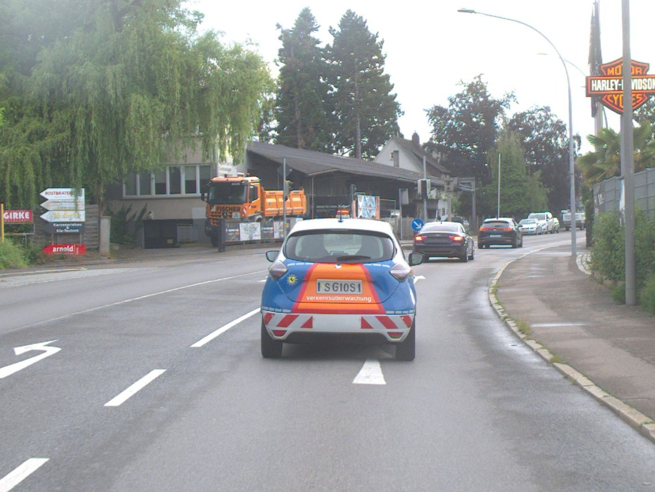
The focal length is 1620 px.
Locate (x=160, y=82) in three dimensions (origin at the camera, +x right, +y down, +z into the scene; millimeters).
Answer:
(-7163, -6956, 69519)

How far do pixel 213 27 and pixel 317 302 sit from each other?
2160 inches

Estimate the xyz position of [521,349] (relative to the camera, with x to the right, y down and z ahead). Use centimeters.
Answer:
(229, 121, 1907)

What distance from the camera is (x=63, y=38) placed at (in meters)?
75.4

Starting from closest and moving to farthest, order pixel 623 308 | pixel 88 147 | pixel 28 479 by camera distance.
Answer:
pixel 28 479, pixel 623 308, pixel 88 147

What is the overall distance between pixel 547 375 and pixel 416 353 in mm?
1541

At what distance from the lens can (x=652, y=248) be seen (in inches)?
994

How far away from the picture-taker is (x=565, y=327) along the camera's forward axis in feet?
70.4

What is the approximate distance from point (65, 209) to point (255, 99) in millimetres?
10359

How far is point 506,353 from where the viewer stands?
18269mm

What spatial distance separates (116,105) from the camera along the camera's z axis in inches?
2692

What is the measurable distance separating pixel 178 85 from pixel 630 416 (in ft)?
188

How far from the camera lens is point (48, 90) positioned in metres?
68.9

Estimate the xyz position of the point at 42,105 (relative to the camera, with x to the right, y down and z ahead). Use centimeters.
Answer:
(-1215, -596, 6918)

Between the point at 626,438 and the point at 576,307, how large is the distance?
1467 centimetres

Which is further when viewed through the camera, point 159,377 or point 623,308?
point 623,308

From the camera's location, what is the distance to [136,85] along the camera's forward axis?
68.2 m

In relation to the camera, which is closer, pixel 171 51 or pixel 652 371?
pixel 652 371

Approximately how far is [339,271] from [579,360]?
2.71m

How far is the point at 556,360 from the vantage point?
17720mm

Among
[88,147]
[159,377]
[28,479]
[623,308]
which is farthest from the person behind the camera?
[88,147]

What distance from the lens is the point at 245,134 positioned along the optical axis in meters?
75.8
